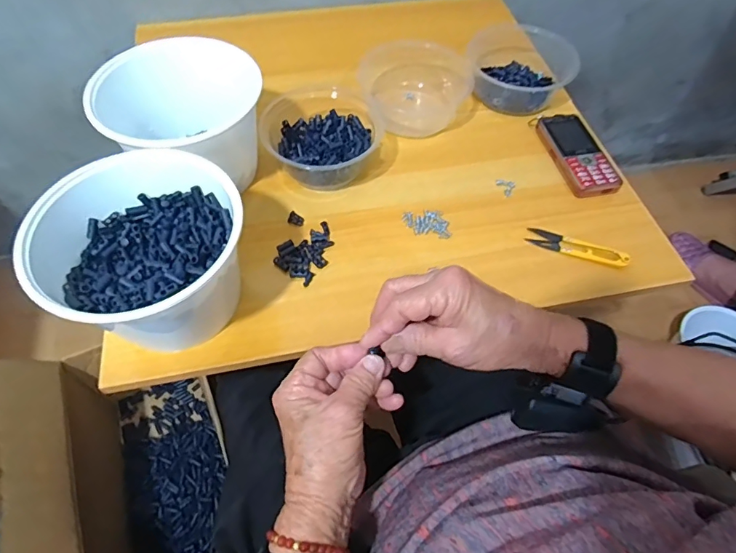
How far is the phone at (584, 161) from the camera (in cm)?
56.6
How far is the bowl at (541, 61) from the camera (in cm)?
63.3
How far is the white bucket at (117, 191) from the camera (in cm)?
41.0
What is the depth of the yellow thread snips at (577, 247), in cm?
49.7
